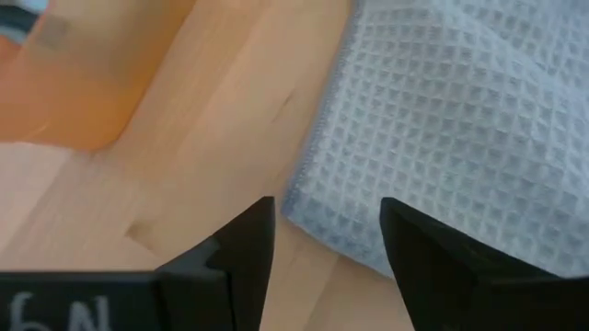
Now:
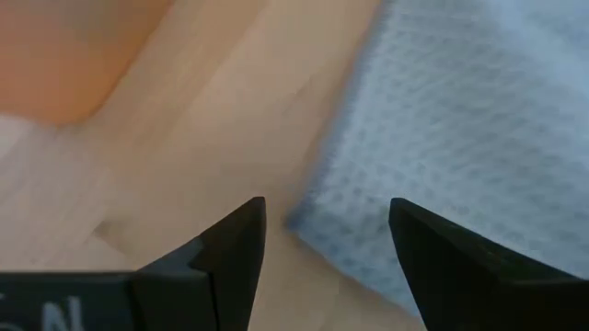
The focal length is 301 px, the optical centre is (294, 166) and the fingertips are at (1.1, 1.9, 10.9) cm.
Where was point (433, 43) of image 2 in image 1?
[394, 48]
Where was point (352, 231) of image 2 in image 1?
[335, 213]
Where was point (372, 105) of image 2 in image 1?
[346, 105]
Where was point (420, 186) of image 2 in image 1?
[392, 171]
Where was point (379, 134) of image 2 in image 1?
[354, 130]
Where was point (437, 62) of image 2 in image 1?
[398, 64]
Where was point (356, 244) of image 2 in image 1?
[340, 224]
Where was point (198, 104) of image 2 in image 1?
[204, 118]
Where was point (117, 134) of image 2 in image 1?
[140, 151]
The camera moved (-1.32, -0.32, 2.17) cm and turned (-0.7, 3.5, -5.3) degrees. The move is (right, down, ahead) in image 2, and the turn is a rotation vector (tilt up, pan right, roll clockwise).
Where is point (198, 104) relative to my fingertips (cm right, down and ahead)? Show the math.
Match in image 1: (204, 118)
Lens distortion: small
Without the rotation = (204, 118) rotated by (0.7, -3.5, 5.3) degrees = (189, 104)
Shift in x = 189 − 198 = -9 px, too small to triangulate
Depth ≈ 13.1 cm
Right of the camera = (x − centre x) × depth ÷ focal length = (198 − 294) × 13.1 ÷ 301 = -4.2 cm
Down from the camera = (y − centre y) × depth ÷ focal length = (104 − 166) × 13.1 ÷ 301 = -2.7 cm
From the fingertips = (right, down, depth) − fingertips = (-4.2, -2.7, 13.1) − (1.1, 1.9, 10.9) = (-5.3, -4.6, 2.2) cm
Between the fingers? no
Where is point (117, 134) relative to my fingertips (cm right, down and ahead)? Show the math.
Match in image 1: (140, 151)
Lens distortion: small
Without the rotation = (140, 151) rotated by (0.7, -3.5, 5.3) degrees = (118, 131)
Shift in y = 131 − 134 = -3 px, too small to triangulate
Depth ≈ 12.5 cm
Right of the camera = (x − centre x) × depth ÷ focal length = (117 − 294) × 12.5 ÷ 301 = -7.4 cm
Down from the camera = (y − centre y) × depth ÷ focal length = (134 − 166) × 12.5 ÷ 301 = -1.3 cm
From the fingertips = (right, down, depth) − fingertips = (-7.4, -1.3, 12.5) − (1.1, 1.9, 10.9) = (-8.5, -3.2, 1.6) cm
Between the fingers? no
